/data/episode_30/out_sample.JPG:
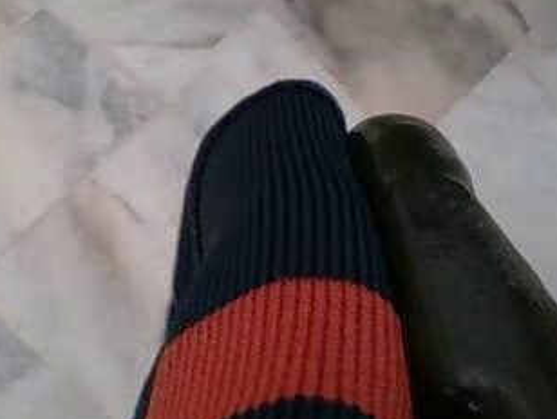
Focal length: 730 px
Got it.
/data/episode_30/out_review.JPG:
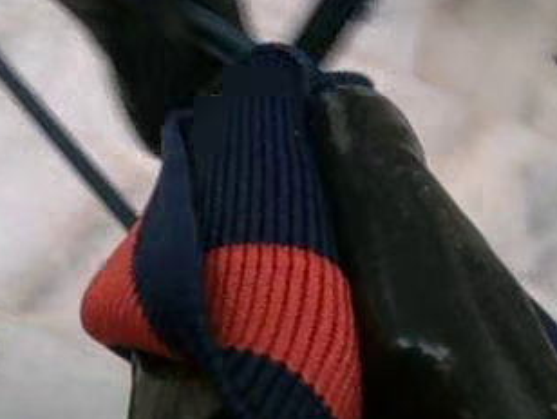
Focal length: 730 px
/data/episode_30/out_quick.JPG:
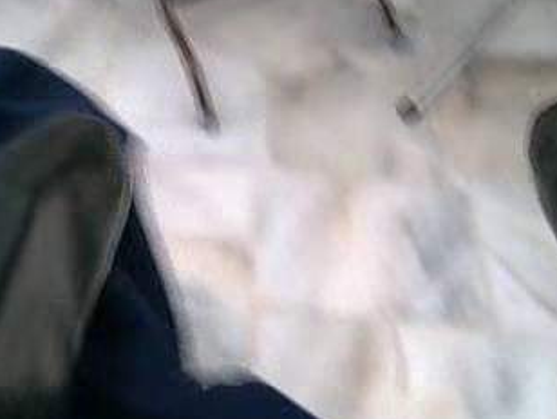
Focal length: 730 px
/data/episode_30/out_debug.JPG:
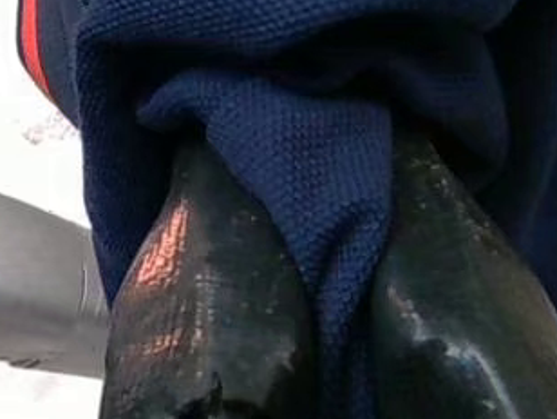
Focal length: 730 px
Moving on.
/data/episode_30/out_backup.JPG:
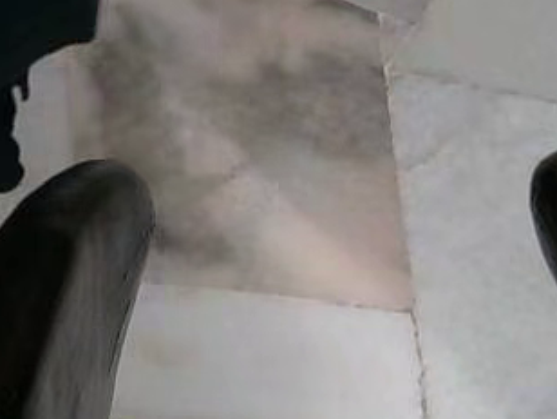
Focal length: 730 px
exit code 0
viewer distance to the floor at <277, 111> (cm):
69.7
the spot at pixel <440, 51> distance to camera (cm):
71.3
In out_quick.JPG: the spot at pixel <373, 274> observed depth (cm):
108.3
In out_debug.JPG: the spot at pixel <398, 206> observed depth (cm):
6.2
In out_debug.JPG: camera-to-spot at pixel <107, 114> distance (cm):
7.7
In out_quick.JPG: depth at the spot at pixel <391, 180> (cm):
120.5
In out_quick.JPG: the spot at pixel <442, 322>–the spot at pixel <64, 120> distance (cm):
100.8
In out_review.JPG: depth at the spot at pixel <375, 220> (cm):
6.5
